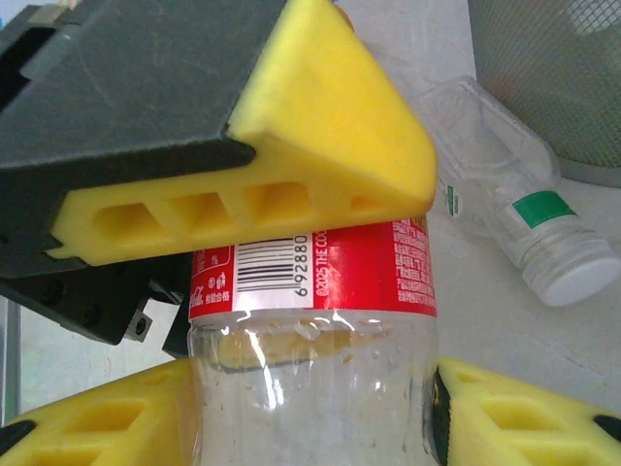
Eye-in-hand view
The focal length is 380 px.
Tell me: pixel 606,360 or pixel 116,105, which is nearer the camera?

Looks like pixel 116,105.

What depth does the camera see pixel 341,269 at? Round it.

The depth is 7 cm.

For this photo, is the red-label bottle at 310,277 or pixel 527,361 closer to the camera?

Pretty sure it's the red-label bottle at 310,277.

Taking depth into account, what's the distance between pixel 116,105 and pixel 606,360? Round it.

I'd say 24 cm.

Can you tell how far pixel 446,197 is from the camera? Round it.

It's 25 cm away.

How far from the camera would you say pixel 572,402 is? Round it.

Roughly 7 cm from the viewpoint.

